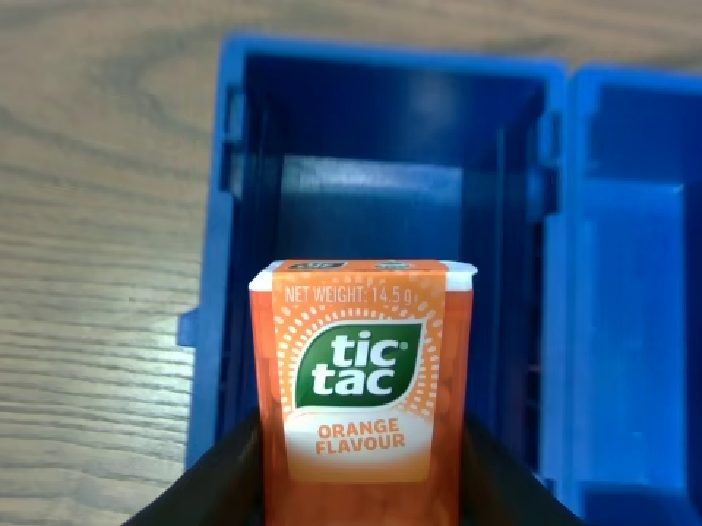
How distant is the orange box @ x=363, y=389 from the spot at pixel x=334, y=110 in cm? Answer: 11.2 cm.
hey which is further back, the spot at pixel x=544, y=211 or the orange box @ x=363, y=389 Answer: The spot at pixel x=544, y=211.
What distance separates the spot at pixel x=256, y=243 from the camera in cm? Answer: 16.2 cm.
